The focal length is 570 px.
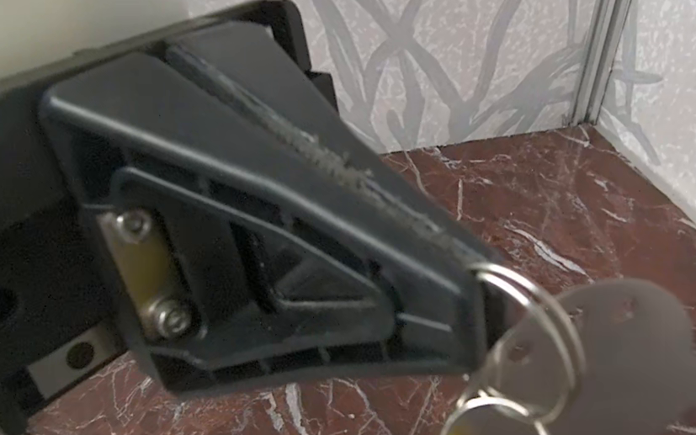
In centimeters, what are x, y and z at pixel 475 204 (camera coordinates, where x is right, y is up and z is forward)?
(14.9, 1.4, 65.6)

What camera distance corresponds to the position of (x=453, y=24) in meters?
0.732

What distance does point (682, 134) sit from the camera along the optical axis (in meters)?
0.675

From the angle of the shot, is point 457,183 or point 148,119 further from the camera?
point 457,183

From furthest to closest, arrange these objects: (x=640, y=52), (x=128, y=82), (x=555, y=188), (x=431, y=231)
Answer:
(x=640, y=52) → (x=555, y=188) → (x=128, y=82) → (x=431, y=231)

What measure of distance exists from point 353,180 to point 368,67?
0.675m

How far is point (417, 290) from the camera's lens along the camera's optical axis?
0.261 ft

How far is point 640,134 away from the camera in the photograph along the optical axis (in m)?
0.749

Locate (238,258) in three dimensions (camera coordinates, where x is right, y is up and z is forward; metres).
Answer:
(-0.022, -0.008, 0.118)

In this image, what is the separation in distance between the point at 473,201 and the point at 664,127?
0.279m

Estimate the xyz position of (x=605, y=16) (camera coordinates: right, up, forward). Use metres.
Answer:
(0.349, 0.253, 0.749)

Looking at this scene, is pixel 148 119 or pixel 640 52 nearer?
pixel 148 119

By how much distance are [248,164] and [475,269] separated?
3.7 cm

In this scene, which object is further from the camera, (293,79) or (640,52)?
(640,52)

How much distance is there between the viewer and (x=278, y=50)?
0.116 meters

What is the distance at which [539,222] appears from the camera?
0.626 meters

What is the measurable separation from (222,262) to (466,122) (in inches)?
29.15

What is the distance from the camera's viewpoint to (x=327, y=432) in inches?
17.31

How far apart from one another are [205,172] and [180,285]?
0.123ft

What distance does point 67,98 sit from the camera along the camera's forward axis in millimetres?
98

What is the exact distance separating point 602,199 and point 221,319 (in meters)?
0.631

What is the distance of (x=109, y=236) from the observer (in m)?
0.109

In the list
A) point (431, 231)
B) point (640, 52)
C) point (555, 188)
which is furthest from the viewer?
point (640, 52)
